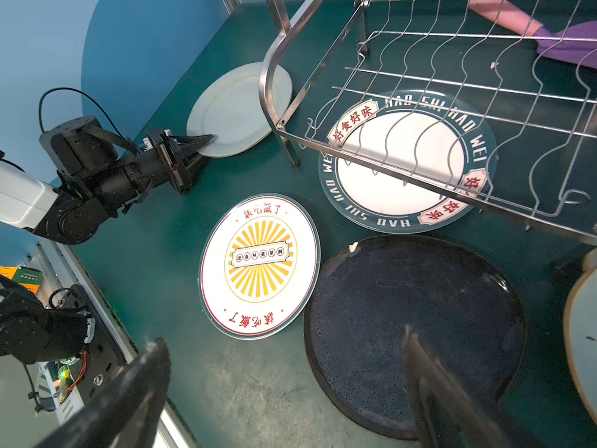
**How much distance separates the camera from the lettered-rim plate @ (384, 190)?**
12.7 inches

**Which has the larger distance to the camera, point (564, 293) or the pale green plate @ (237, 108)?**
The pale green plate @ (237, 108)

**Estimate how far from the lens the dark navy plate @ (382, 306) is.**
11.1 inches

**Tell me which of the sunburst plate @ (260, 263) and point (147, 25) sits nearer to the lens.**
The sunburst plate @ (260, 263)

